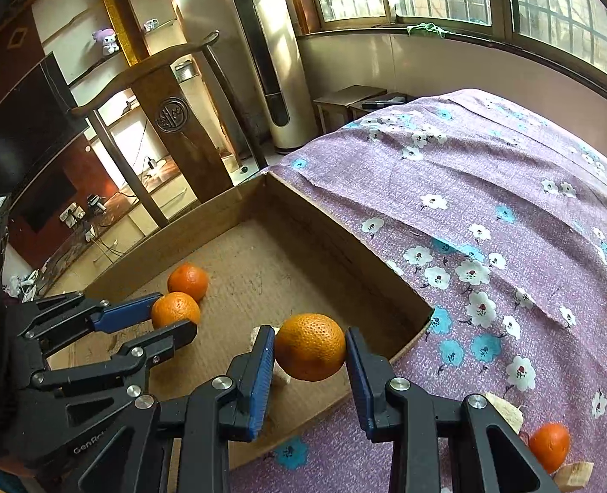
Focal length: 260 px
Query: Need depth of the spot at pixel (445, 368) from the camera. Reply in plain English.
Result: Close to 135 millimeters.
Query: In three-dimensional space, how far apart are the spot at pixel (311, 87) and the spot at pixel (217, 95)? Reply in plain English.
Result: ~697 millimeters
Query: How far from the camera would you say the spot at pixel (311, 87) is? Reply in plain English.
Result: About 1736 millimeters.
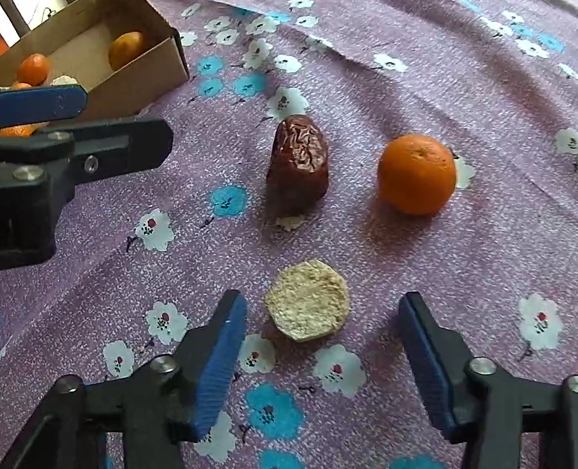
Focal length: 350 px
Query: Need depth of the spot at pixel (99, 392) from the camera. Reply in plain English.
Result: Close to 72 millimeters.
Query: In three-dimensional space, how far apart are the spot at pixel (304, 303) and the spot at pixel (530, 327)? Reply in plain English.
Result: ~95 millimeters
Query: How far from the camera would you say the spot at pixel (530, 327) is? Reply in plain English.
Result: About 113 millimeters.
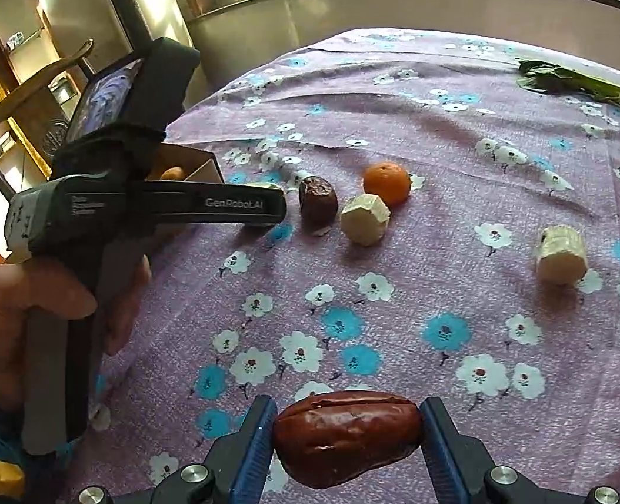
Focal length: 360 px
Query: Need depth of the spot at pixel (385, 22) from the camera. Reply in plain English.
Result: Close to 1201 millimeters.
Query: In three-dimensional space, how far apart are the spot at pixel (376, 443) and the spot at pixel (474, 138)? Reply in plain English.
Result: ~273 millimeters
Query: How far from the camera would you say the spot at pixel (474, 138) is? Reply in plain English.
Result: About 280 millimeters.
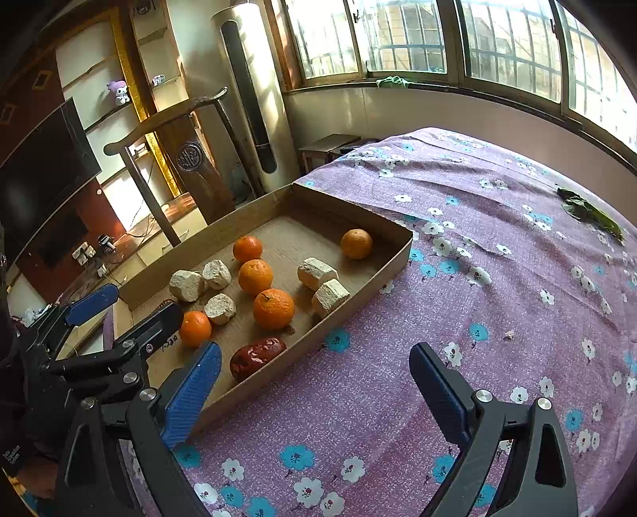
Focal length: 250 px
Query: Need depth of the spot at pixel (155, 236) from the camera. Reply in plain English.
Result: Close to 1417 millimeters.
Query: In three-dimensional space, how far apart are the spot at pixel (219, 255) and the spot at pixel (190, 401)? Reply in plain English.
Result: ~256 millimeters
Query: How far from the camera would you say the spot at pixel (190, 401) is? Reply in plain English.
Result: About 73 millimeters.
